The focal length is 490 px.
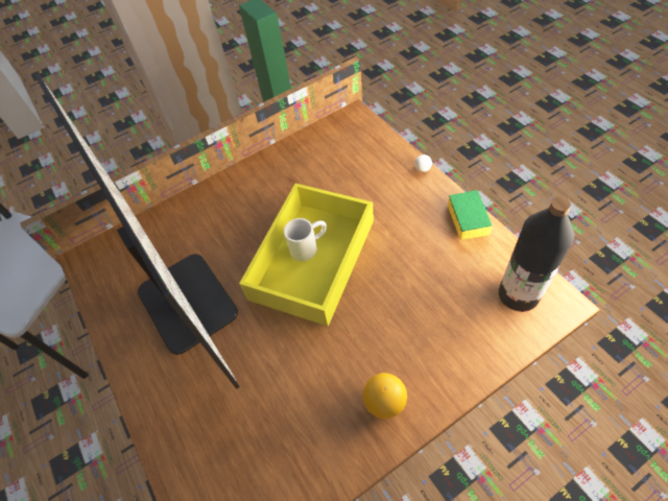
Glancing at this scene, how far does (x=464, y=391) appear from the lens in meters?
0.969

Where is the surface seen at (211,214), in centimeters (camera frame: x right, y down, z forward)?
(-31.8, -9.3, 127.8)

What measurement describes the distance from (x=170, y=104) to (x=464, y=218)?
1.584m

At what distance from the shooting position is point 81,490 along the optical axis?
1.792 m

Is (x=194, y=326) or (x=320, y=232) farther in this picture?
(x=320, y=232)

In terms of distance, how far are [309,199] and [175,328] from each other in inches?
17.29

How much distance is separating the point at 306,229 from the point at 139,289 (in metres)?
0.416

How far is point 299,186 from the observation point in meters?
1.206

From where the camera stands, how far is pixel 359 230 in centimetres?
111.7

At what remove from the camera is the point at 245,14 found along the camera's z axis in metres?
1.851

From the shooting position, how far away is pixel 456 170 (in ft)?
8.166

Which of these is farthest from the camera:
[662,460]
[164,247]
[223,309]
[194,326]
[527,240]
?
[662,460]

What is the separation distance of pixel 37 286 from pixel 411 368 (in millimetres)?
1428

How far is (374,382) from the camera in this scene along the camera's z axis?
923mm

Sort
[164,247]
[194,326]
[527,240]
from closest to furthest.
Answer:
[194,326] < [527,240] < [164,247]

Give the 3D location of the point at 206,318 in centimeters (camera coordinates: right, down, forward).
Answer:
(-28.5, 15.2, 109.7)

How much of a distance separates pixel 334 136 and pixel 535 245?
2.342ft

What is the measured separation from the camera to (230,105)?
238.8cm

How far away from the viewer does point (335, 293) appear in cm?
105.9

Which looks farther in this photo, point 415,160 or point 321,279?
point 415,160

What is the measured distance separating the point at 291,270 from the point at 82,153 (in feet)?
1.721

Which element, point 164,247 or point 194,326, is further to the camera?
point 164,247

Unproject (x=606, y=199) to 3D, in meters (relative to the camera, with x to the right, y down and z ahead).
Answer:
(1.280, -0.237, 2.309)
